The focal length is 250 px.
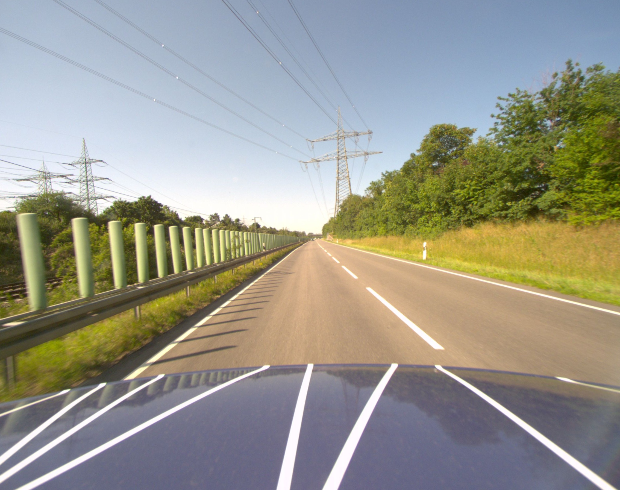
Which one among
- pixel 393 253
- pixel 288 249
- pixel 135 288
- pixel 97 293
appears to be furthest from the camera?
pixel 288 249

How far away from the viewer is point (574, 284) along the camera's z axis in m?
7.08

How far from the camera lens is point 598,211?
31.3ft

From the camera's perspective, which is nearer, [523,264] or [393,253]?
[523,264]

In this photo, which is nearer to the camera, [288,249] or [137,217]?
[288,249]

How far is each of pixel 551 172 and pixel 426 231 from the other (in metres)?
10.8

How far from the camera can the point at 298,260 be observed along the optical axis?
18651mm

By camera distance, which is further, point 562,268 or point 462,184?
point 462,184

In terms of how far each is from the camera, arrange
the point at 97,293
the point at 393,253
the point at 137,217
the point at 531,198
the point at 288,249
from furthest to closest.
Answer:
1. the point at 137,217
2. the point at 288,249
3. the point at 393,253
4. the point at 531,198
5. the point at 97,293

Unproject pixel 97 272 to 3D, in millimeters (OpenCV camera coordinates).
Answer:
(-6134, 787, 7231)

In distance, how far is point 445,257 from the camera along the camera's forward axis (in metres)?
15.2

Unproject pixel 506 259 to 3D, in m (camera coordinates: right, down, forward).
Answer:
(8.93, 0.64, 11.28)

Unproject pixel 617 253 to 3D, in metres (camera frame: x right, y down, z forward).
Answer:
(10.06, 0.29, 8.09)

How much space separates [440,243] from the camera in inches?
708

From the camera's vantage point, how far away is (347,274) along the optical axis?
11.1 m

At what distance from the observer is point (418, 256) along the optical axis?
17904 mm

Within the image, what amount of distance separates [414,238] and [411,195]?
4.07 metres

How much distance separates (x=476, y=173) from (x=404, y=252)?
775 centimetres

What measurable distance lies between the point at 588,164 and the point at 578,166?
66 centimetres

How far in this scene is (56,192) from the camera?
39714mm

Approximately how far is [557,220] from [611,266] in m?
4.88

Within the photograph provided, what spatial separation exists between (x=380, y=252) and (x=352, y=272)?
39.8ft

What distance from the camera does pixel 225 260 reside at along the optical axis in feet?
31.8
